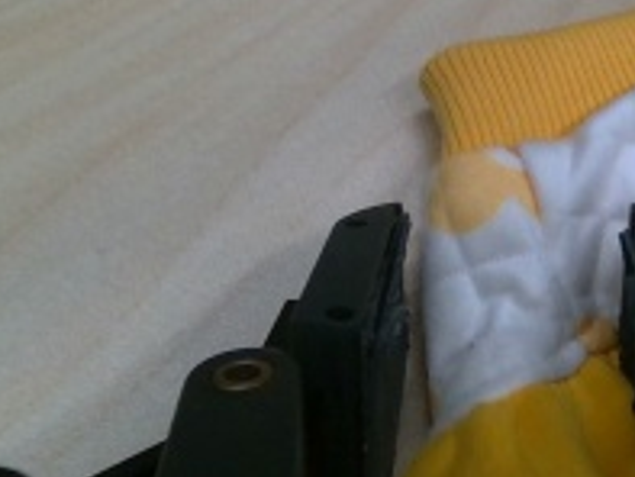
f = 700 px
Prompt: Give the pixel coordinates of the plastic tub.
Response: not in frame

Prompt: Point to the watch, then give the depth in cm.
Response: no watch in this image

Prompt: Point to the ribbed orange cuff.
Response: column 610, row 75

